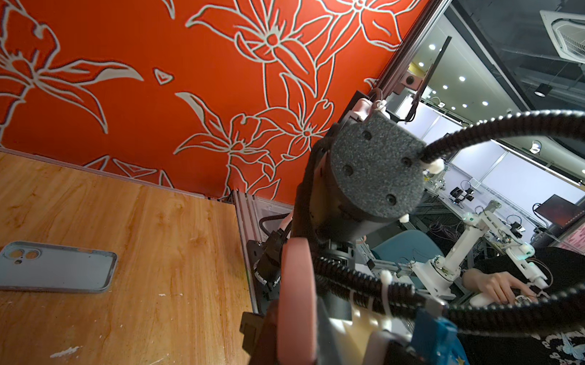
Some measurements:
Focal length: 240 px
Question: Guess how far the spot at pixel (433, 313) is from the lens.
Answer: 10.7 cm.

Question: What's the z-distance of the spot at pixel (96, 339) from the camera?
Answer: 36.3 cm.

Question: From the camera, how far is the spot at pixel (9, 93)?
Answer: 51.1 cm.

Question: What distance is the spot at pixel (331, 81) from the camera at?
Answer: 72.3 cm.

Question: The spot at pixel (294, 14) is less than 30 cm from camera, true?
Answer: Nope.

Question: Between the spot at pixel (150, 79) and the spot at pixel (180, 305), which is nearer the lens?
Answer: The spot at pixel (180, 305).

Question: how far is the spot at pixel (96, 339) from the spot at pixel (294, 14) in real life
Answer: 71.2 cm.

